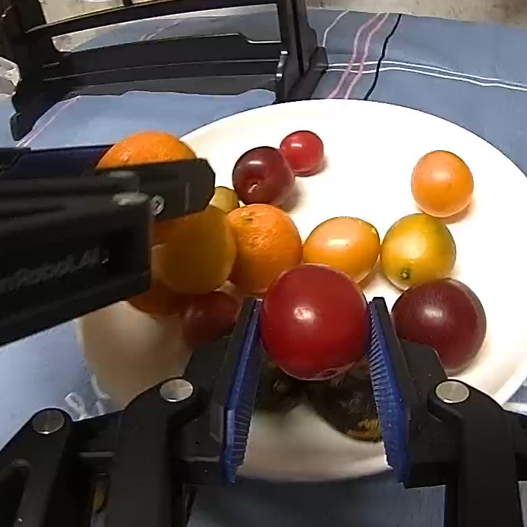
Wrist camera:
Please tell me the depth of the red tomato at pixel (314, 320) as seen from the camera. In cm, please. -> 10.4 centimetres from the camera.
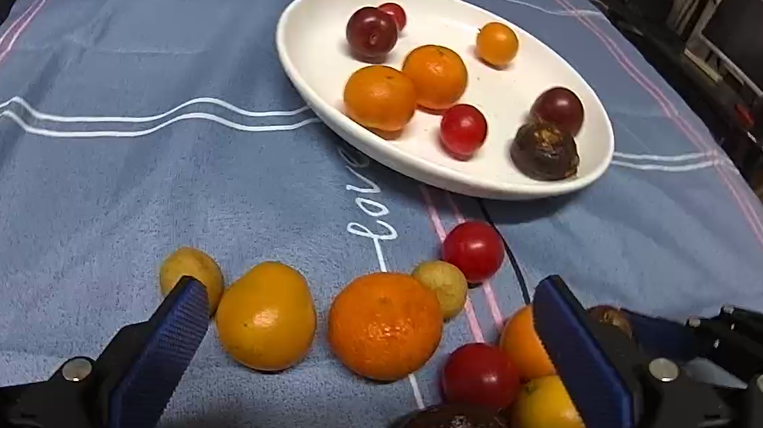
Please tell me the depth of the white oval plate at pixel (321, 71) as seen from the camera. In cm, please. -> 28.6 centimetres from the camera.
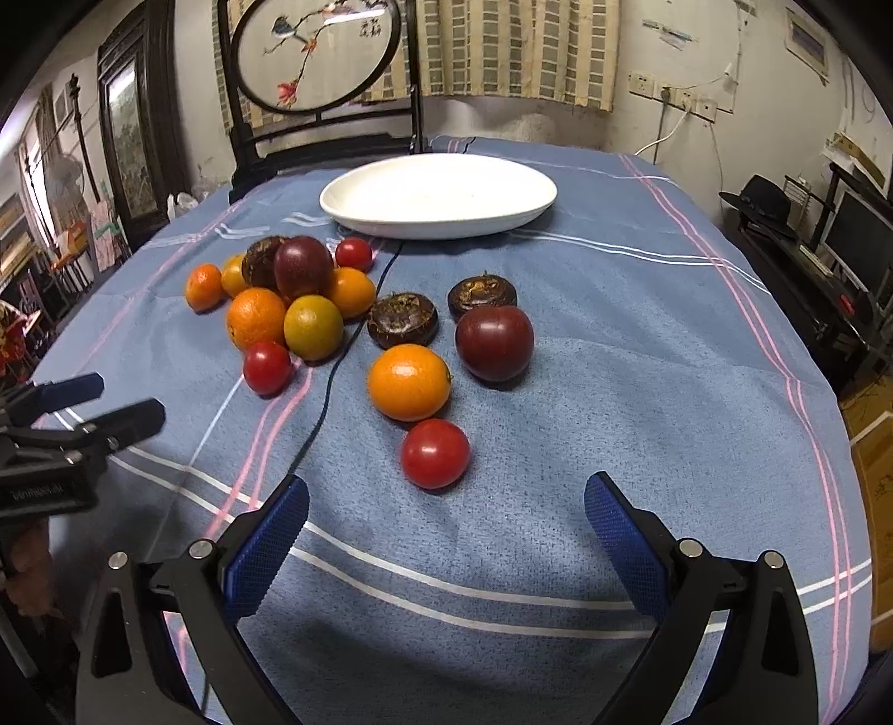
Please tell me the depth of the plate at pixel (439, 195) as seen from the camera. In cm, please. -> 36.9 centimetres from the camera.
